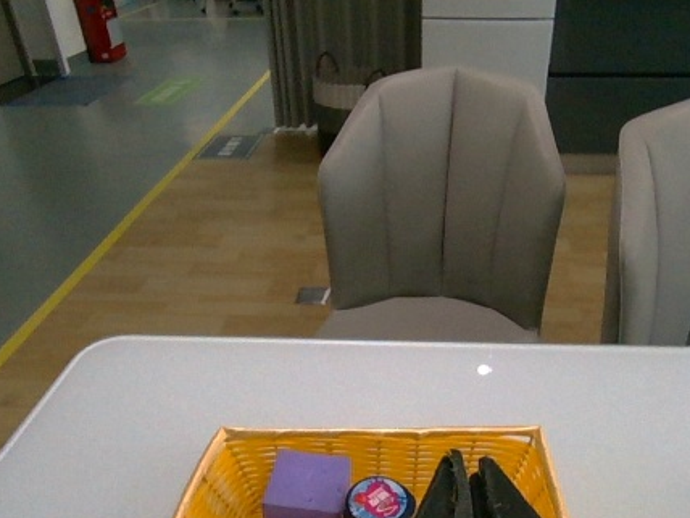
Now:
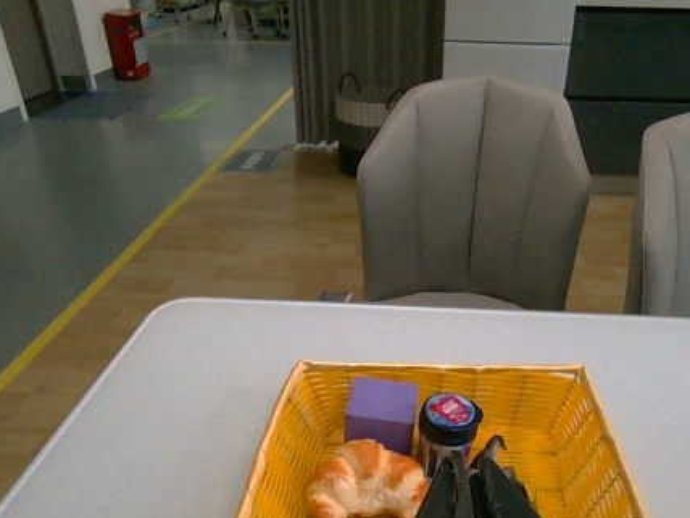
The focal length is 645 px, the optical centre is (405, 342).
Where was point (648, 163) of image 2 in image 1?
[626, 165]
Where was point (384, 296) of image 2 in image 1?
[352, 303]
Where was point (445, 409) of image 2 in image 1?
[372, 500]
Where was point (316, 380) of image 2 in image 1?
[239, 449]
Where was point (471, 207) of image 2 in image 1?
[441, 209]
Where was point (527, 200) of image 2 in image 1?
[499, 203]
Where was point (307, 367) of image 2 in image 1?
[228, 435]
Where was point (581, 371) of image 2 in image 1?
[536, 434]
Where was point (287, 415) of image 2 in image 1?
[200, 500]
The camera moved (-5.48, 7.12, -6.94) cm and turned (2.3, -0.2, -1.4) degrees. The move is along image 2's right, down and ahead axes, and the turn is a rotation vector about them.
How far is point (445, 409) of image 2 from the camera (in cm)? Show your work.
In image 1: (372, 500)
Lens distortion: small
Corrected for the turn = (372, 500) rotated by (-2.3, 0.2, 1.4) degrees = (370, 527)
Parallax in y = 527 - 409 = 118 px
Pixels from centre = 527 - 342 = 185 px
Depth = (focal length · move down - pixels from centre · move ahead) / parallax = (645 · 7.12 - 185 · (-6.94)) / 118 = (4592.4 - (-1283.9)) / 118 = 5876.3 / 118 = 49.8 cm
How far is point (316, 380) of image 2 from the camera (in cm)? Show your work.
In image 1: (239, 449)
Lens distortion: small
Corrected for the turn = (239, 449) rotated by (-2.3, 0.2, 1.4) degrees = (237, 472)
Parallax in y = 472 - 380 = 92 px
Pixels from centre = 472 - 342 = 130 px
Depth = (focal length · move down - pixels from centre · move ahead) / parallax = (645 · 7.12 - 130 · (-6.94)) / 92 = (4592.4 - (-902.2)) / 92 = 5494.6 / 92 = 59.7 cm
